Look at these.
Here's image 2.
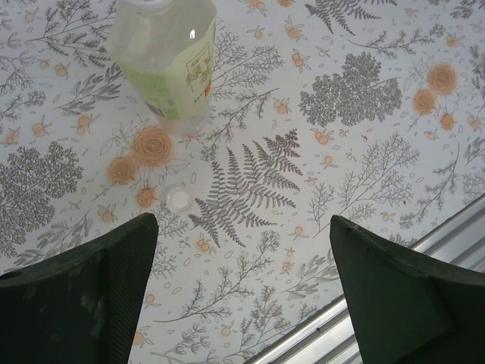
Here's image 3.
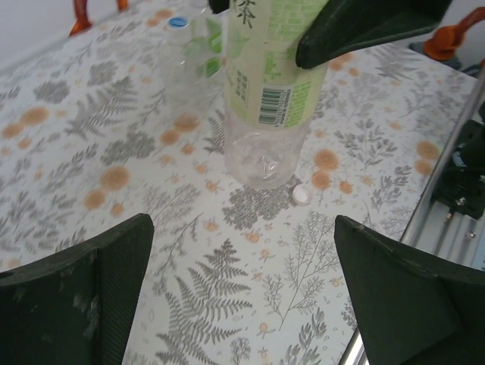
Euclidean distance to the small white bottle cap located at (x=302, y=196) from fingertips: 301 mm
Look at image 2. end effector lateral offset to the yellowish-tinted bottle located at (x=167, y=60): 42 mm to the left
